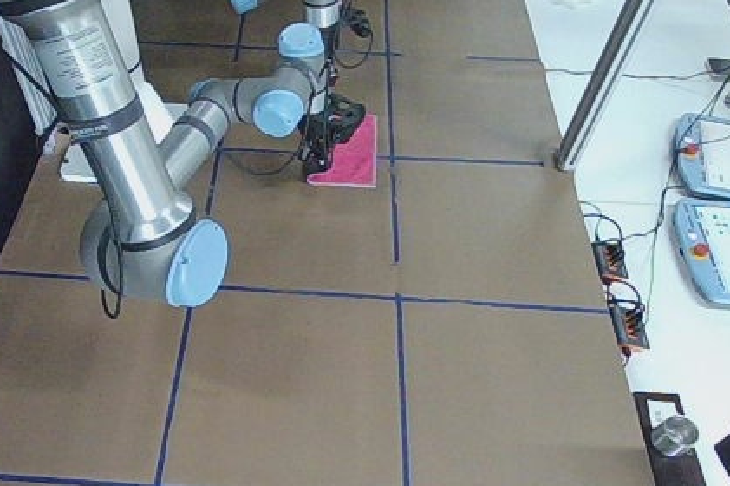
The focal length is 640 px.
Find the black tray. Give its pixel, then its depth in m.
(680, 479), 1.071 m
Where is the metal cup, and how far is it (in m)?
(670, 438), 1.081 m
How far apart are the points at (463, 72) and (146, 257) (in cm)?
119.7
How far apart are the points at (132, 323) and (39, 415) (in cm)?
23.3
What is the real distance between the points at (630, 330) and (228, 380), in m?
0.81
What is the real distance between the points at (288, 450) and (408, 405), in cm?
22.5
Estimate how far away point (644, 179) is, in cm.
158.0
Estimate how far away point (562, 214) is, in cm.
137.0
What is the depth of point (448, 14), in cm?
181.2
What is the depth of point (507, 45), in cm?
172.7
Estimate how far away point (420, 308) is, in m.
1.23
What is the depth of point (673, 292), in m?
1.38
